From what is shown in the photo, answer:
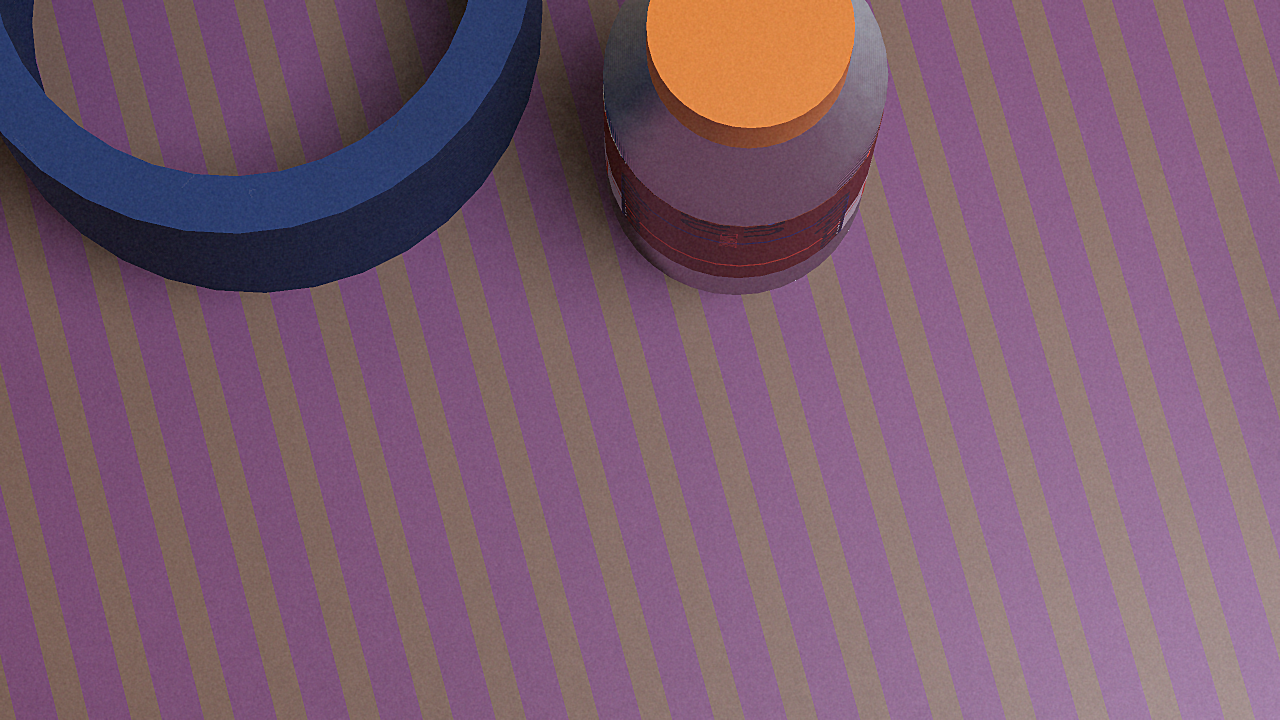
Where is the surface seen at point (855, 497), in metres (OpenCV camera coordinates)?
(0.035, 0.022, 0.684)

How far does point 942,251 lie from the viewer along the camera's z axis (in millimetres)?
692

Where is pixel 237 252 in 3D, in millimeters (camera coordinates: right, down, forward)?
(-63, -17, 658)

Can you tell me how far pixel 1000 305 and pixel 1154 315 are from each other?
0.025 meters

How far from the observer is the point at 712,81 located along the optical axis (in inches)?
23.66

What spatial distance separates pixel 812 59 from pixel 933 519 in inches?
4.32

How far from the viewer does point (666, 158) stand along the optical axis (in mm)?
622

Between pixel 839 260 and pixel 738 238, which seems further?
pixel 839 260

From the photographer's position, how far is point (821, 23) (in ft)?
1.977

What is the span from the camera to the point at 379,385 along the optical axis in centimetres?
68.8

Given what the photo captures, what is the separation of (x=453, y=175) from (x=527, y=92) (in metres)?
0.029

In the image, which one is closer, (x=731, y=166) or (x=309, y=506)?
(x=731, y=166)

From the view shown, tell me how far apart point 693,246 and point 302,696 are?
98mm

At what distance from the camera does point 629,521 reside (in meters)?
0.684

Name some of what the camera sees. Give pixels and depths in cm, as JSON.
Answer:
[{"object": "bottle", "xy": [740, 133], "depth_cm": 60.4}]

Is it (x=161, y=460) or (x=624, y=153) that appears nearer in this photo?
(x=624, y=153)

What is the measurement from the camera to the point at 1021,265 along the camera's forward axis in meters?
0.691

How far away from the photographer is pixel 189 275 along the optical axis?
68.2cm
